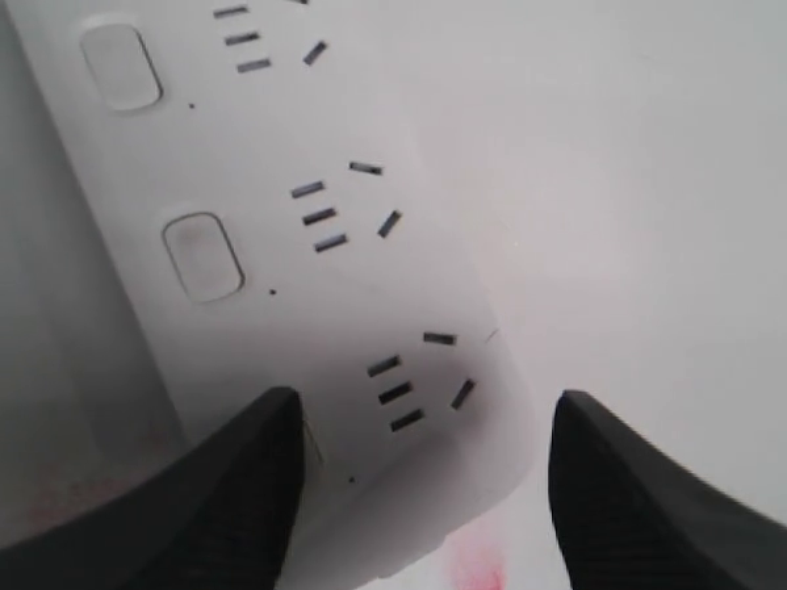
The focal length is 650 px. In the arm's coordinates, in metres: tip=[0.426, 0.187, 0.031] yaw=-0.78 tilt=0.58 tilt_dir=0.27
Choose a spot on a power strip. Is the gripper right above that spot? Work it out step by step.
Power strip: pixel (396, 330)
Spot straight below the gripper: (396, 456)
Offset right in the picture: about -0.001 m
Offset up in the picture: about 0.028 m
Picture right, in the arm's axes = (cos(yaw), sin(yaw)) = (cos(-0.78), sin(-0.78)) = (0.711, -0.703)
Picture up, in the arm's axes = (-sin(yaw), cos(yaw)) = (0.703, 0.711)
Move = offset right * picture right + offset up * picture up = -0.001 * (0.711, -0.703) + 0.028 * (0.703, 0.711) = (0.019, 0.021) m
Goal = tip + move = (0.426, 0.187) + (0.019, 0.021) = (0.445, 0.208) m
Distance to move = sqrt(0.019^2 + 0.021^2) = 0.028 m
Lined up (within 0.02 m)? 0.028 >= 0.02, so no
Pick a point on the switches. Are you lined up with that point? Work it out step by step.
Switches: pixel (204, 256)
Spot straight below the gripper: (396, 456)
Offset right in the picture: about -0.042 m
Offset up in the picture: about 0.041 m
Picture right, in the arm's axes = (cos(yaw), sin(yaw)) = (cos(-0.78), sin(-0.78)) = (0.711, -0.703)
Picture up, in the arm's axes = (-sin(yaw), cos(yaw)) = (0.703, 0.711)
Move = offset right * picture right + offset up * picture up = -0.042 * (0.711, -0.703) + 0.041 * (0.703, 0.711) = (-0.001, 0.059) m
Goal = tip + move = (0.426, 0.187) + (-0.001, 0.059) = (0.425, 0.246) m
Distance to move = sqrt((-0.001)^2 + 0.059^2) = 0.059 m
Lined up (within 0.02 m)? 0.059 >= 0.02, so no
